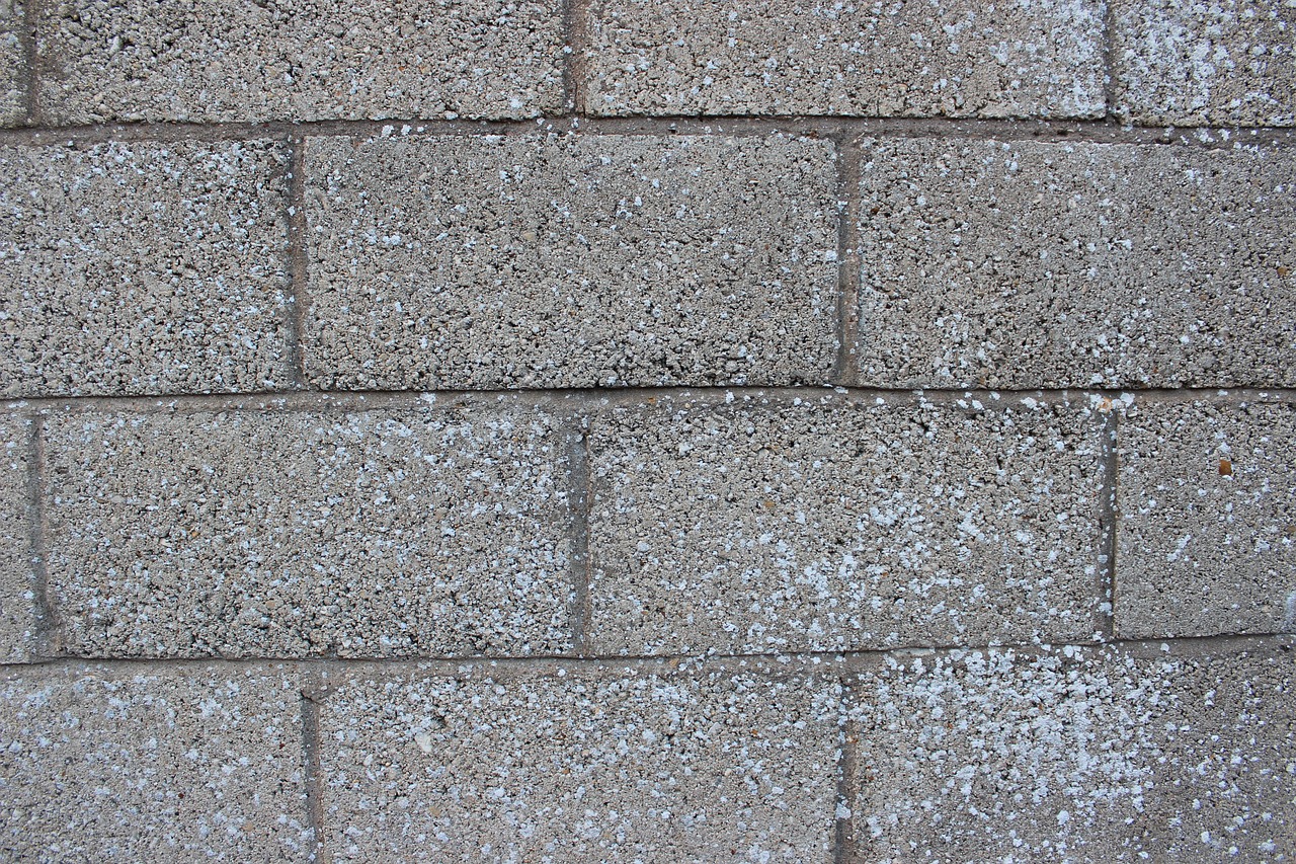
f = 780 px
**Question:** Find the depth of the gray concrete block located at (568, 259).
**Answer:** It's about 58.3 cm away.

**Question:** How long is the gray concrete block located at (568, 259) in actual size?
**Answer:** Maybe 39.5 cm.

